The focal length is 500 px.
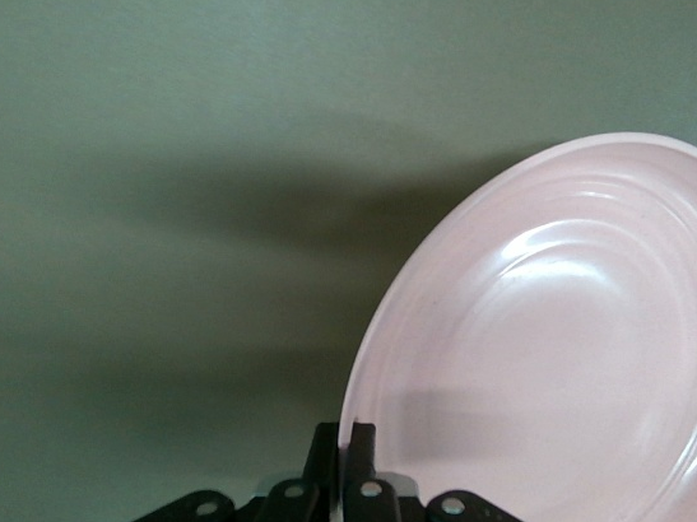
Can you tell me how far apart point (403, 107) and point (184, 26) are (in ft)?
0.33

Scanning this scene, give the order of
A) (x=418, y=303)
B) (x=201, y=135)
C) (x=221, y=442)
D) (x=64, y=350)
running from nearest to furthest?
(x=418, y=303), (x=201, y=135), (x=64, y=350), (x=221, y=442)

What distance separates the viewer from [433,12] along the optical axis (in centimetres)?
22.1

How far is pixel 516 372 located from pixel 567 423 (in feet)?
0.13

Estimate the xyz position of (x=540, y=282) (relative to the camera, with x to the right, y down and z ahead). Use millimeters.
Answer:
(86, 9, 216)

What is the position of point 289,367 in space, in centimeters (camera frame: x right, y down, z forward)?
(-3.1, 5.6, 26.3)

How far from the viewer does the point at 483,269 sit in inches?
8.20

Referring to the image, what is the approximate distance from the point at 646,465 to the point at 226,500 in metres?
0.23

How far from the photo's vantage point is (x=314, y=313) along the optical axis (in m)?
0.26

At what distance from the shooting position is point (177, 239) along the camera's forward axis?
0.24 meters

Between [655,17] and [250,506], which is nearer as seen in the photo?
[250,506]

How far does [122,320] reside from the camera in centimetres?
24.5

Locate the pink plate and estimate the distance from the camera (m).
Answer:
(575, 363), 0.227 m

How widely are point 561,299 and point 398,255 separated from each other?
0.266 ft

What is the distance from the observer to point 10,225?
0.23 m

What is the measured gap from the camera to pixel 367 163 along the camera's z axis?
0.24 m

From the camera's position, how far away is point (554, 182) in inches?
7.75
